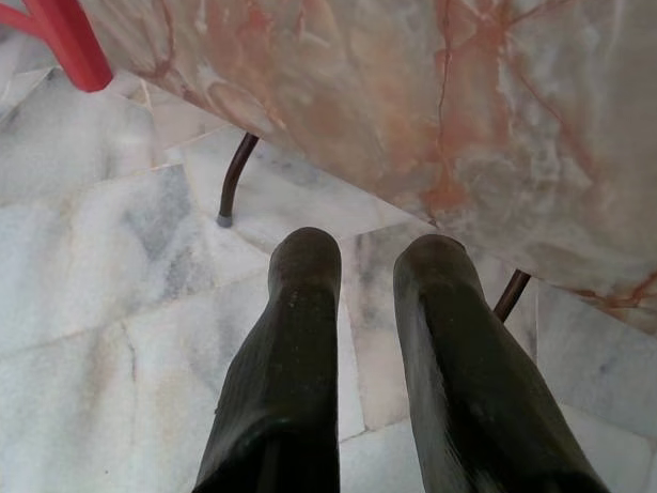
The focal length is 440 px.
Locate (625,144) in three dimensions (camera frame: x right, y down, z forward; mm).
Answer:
(225, -77, 316)

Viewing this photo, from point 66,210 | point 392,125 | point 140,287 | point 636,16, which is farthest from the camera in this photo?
point 66,210

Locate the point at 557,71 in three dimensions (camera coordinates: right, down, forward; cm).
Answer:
(16.5, -12.7, 30.1)

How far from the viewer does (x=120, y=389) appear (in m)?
0.641

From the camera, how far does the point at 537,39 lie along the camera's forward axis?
0.957 feet

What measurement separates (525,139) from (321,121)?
0.218m

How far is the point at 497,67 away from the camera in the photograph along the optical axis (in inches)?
12.71

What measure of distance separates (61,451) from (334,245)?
700 millimetres

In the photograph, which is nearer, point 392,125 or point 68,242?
point 392,125

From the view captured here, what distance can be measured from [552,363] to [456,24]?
0.575 m

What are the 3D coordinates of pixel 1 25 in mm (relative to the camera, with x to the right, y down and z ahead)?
(-712, -481, 935)

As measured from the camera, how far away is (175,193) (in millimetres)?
781

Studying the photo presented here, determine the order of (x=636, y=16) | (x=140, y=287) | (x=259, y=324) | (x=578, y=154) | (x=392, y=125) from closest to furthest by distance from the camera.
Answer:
(x=259, y=324) < (x=636, y=16) < (x=578, y=154) < (x=392, y=125) < (x=140, y=287)

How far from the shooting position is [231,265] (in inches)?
28.54

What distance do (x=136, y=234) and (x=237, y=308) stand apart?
0.227m

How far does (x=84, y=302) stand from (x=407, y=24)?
0.639m

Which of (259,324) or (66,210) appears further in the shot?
(66,210)

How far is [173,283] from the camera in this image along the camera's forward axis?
0.709m

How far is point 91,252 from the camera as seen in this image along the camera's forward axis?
2.396 feet

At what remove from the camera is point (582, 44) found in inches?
11.01

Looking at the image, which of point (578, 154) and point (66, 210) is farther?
point (66, 210)

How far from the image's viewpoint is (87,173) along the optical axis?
31.31 inches

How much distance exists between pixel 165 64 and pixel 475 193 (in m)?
0.422
